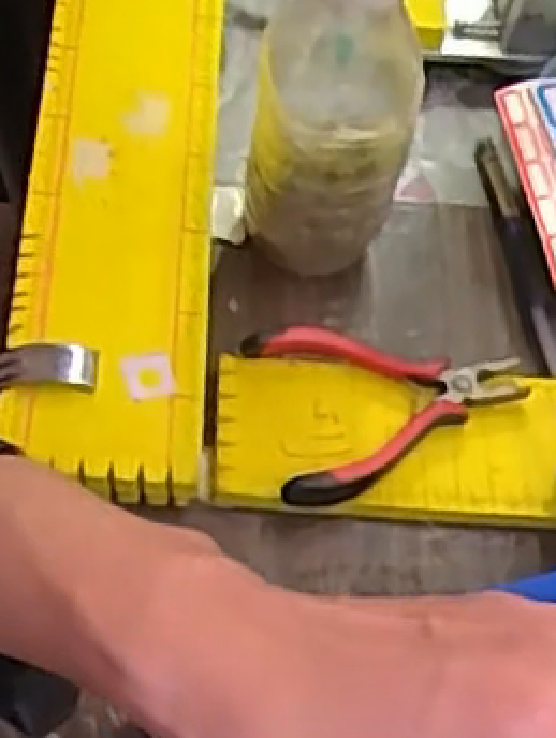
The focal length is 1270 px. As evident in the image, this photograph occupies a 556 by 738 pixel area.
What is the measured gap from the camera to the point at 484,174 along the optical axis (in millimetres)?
626

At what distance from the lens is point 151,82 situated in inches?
23.38

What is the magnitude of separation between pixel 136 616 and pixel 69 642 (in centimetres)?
1.9

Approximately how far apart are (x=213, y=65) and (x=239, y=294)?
120mm

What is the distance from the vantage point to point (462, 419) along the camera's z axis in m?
0.530

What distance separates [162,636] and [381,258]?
32.4 centimetres

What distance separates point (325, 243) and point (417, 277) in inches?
2.23

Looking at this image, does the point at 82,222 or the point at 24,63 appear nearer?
the point at 82,222

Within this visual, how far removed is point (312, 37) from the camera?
52.4cm

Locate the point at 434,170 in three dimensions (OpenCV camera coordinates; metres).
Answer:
(0.076, -0.097, 0.627)

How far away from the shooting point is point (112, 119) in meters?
0.577

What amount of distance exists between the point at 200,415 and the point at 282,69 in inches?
6.04

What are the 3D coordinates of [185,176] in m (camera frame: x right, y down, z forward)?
(-0.042, -0.087, 0.570)

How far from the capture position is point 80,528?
31.5 centimetres

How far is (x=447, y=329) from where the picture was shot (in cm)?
56.8

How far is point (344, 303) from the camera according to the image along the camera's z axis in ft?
1.888

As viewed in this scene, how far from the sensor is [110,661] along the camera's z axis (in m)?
0.294

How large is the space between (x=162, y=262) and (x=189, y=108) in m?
0.092

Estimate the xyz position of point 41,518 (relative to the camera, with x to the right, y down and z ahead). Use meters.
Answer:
(-0.059, 0.037, 0.315)
